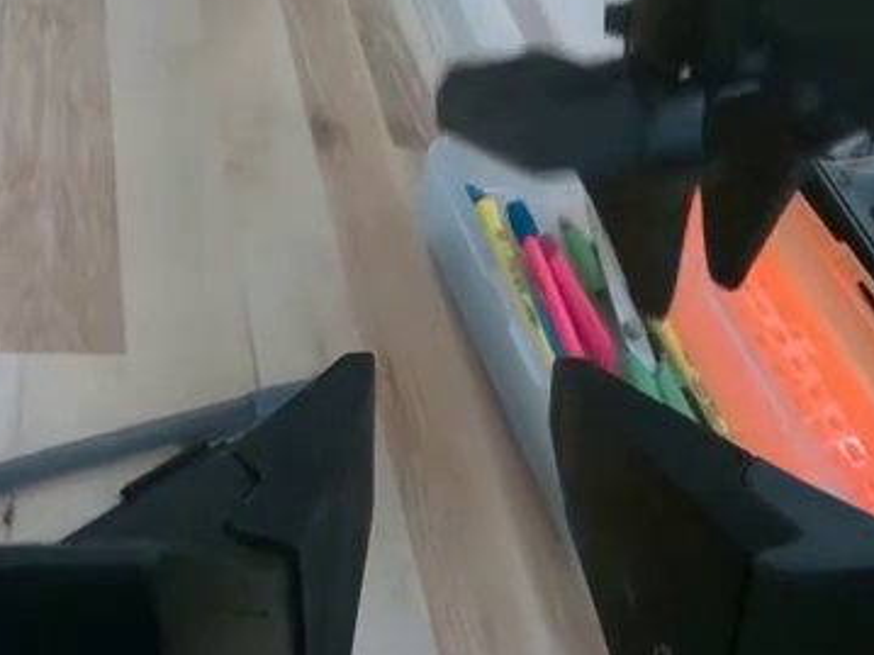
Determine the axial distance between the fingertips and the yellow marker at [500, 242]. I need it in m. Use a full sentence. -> The yellow marker at [500, 242] lies ahead of the gripper tips, along the gripper axis, by 0.217 m.
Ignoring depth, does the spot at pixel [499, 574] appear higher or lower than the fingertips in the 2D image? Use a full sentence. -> The spot at pixel [499, 574] is lower in the 2D image.
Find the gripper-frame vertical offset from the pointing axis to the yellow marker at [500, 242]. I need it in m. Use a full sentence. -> In the gripper's frame, the vertical correction needed to align with the yellow marker at [500, 242] is 0.058 m down.
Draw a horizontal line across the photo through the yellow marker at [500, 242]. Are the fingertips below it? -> Yes.
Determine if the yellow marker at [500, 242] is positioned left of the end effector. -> No
